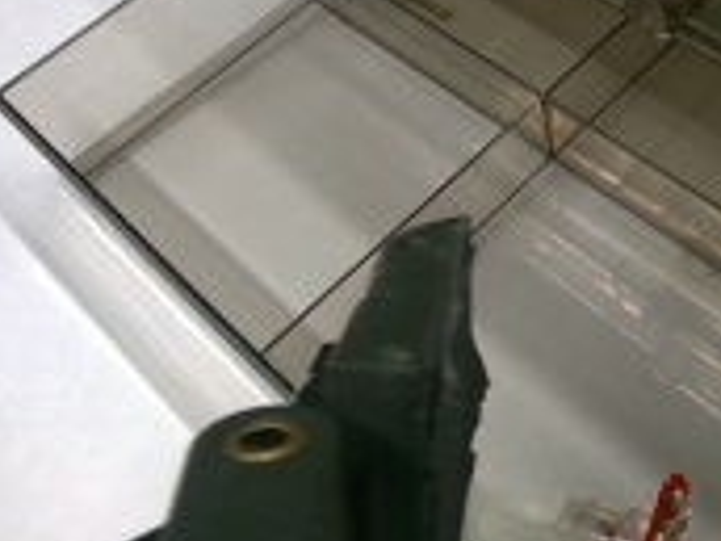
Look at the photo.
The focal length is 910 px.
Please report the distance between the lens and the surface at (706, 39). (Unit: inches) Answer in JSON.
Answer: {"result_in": 4.6}
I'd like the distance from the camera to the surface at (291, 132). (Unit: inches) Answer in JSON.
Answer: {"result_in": 7.5}
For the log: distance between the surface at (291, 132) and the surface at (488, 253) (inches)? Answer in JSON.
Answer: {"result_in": 2.1}
